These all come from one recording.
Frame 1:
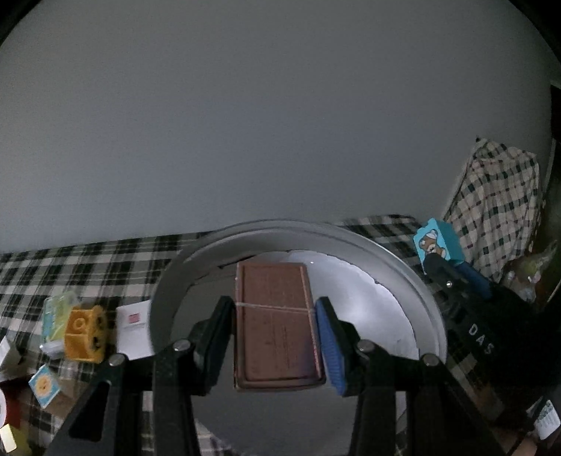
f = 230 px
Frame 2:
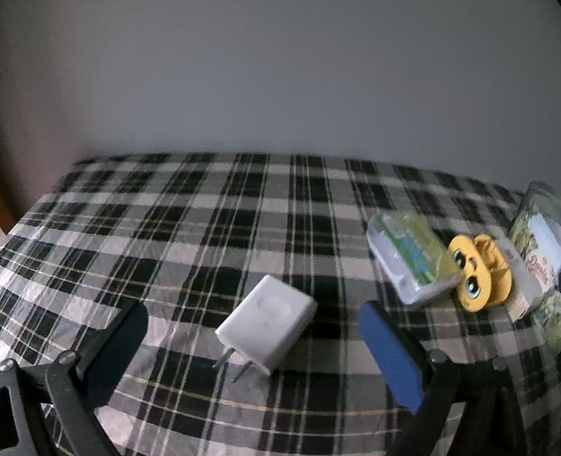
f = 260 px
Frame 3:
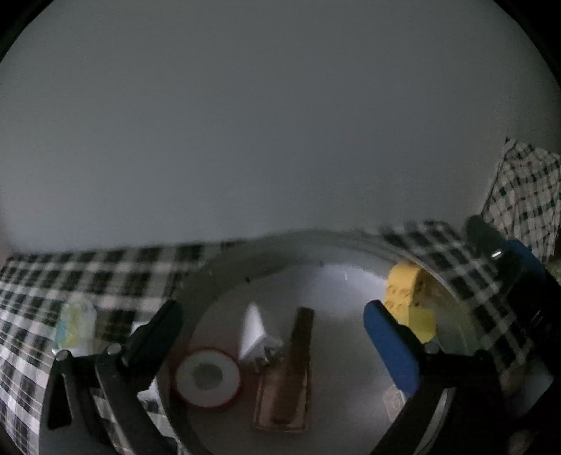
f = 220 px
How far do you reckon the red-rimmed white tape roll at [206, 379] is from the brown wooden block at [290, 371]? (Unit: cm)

6.7 cm.

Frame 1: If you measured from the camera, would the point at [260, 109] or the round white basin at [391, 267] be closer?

The round white basin at [391, 267].

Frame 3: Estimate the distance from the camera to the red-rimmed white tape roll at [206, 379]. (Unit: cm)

13.4 cm.

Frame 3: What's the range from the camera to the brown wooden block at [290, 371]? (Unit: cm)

15.0 cm.

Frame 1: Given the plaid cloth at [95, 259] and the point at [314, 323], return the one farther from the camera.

The plaid cloth at [95, 259].

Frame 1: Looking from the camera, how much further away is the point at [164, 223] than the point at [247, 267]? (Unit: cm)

23.7 cm.

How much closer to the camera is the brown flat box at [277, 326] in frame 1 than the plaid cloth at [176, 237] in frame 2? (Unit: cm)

10.8 cm.

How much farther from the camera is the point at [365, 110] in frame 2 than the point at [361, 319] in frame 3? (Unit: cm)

7.3 cm.

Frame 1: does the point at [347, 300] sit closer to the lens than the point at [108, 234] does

Yes.

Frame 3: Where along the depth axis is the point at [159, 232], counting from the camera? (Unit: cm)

30.2 cm.

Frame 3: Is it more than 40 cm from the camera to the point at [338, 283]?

No.

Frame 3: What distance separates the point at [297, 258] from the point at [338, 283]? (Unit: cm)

5.7 cm.

